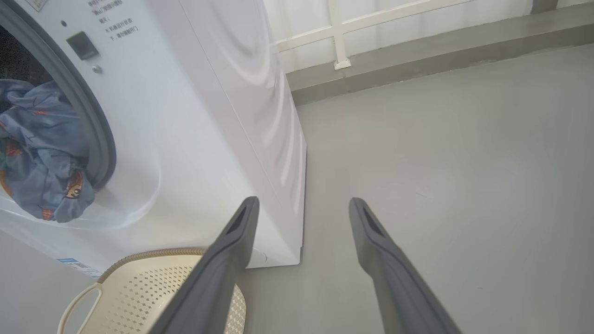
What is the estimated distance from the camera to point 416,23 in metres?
1.013

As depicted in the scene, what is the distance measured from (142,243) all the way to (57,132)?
243 mm

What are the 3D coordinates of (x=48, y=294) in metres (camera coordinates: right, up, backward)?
(-0.744, -0.335, -0.653)

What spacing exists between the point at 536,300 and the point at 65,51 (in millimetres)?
706

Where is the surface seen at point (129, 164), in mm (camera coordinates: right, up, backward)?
(-235, 29, -322)

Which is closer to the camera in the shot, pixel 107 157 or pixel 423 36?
pixel 107 157

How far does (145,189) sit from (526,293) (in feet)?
2.080

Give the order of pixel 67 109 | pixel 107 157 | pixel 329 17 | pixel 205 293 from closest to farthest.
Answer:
pixel 205 293 → pixel 67 109 → pixel 107 157 → pixel 329 17

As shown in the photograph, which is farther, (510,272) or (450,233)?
(450,233)

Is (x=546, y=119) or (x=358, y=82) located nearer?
(x=546, y=119)

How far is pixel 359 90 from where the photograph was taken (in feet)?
3.257

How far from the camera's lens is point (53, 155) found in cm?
30.2

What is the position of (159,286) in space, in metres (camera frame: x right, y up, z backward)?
(-0.308, -0.234, -0.516)

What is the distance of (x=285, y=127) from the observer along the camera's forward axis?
1.748 feet

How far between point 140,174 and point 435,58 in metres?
1.071

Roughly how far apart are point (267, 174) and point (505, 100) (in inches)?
32.05

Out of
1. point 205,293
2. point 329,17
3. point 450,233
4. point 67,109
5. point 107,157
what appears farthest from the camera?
point 329,17

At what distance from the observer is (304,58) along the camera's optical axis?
3.678ft

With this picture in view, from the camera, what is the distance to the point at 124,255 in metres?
0.488

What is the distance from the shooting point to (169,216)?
0.374 metres

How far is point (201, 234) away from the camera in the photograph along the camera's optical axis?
40.4cm

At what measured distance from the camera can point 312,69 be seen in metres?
1.124

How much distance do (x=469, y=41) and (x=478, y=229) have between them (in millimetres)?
874
